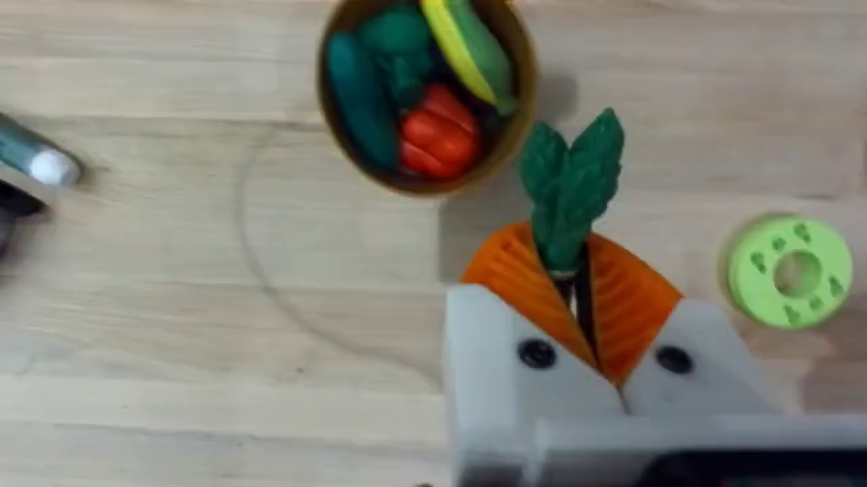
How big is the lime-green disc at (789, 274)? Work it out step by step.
Actual size ≈ 8.7 cm
Endpoints: (789, 217), (789, 328)
Size in the image = 328 − 217 = 111 px
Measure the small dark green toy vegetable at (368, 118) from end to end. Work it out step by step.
Actual size ≈ 9.4 cm
Endpoints: (338, 35), (387, 169)
Size in the image = √((387 − 338)² + (169 − 35)²) = 143 px
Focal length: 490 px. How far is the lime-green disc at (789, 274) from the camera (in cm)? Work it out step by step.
Distance = focal length × actual size ÷ size in the image = 490 × 8.7 ÷ 111 = 38.4 cm
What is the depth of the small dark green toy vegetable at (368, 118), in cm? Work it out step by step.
Distance = focal length × actual size ÷ size in the image = 490 × 9.4 ÷ 143 = 32.2 cm
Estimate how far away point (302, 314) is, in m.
0.424
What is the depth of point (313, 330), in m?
0.423
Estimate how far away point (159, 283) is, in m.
0.430
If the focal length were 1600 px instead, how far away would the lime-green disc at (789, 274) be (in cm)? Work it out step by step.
Distance = focal length × actual size ÷ size in the image = 1600 × 8.7 ÷ 111 = 125.4 cm
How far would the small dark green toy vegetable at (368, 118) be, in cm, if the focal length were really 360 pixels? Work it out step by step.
Distance = focal length × actual size ÷ size in the image = 360 × 9.4 ÷ 143 = 23.7 cm
